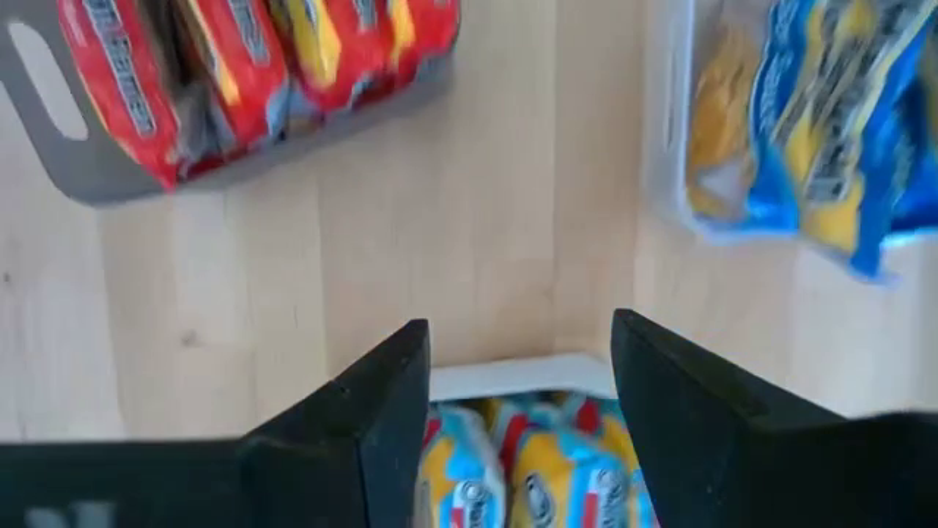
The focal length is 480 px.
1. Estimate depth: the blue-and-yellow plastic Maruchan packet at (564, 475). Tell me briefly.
Depth: 181 mm.
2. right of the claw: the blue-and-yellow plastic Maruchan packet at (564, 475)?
Yes
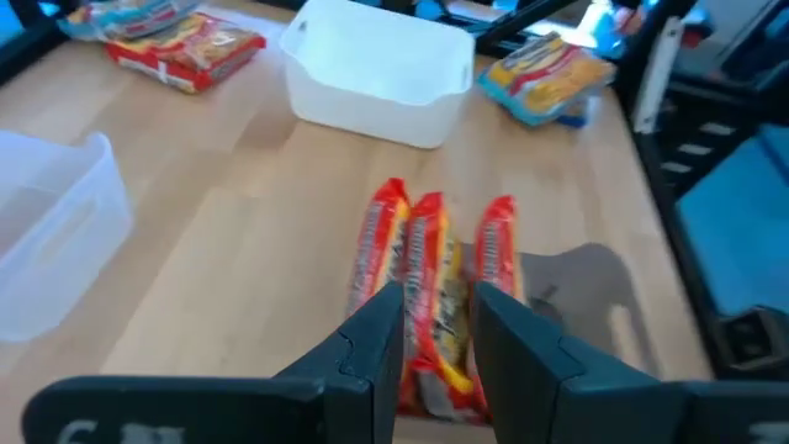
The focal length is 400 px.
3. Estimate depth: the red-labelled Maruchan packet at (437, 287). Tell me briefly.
Depth: 225 mm.
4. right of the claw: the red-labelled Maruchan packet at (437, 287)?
Yes
